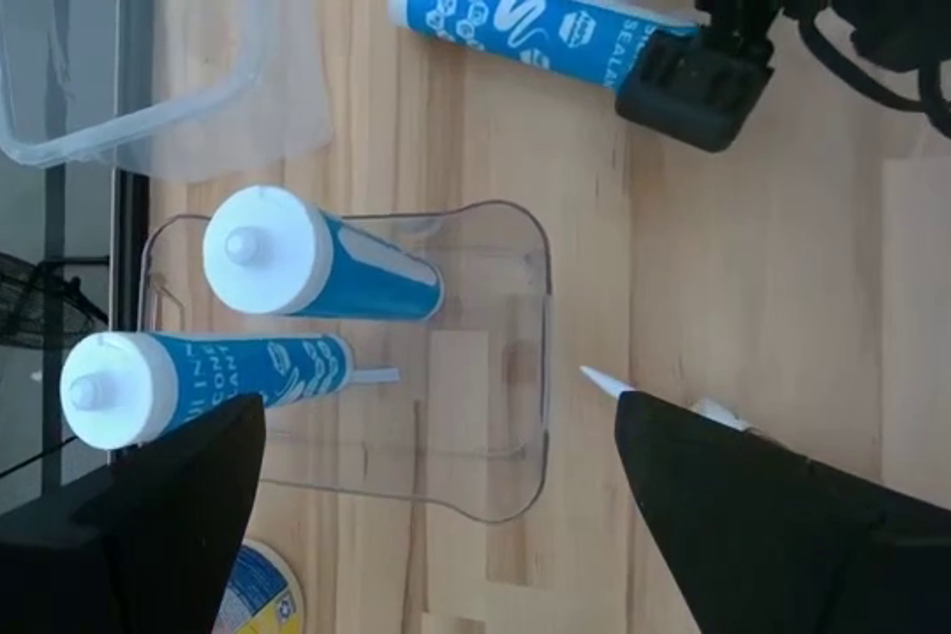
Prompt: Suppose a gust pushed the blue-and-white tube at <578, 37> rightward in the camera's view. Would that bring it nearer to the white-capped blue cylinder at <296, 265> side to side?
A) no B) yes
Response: A) no

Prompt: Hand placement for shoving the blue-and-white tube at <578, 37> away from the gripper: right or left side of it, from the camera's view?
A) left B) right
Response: A) left

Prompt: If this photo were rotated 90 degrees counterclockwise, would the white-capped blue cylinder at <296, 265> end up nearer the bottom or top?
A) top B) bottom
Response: B) bottom

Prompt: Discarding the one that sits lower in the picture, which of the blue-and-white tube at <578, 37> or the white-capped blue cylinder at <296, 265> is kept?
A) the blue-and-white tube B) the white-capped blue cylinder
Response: A) the blue-and-white tube

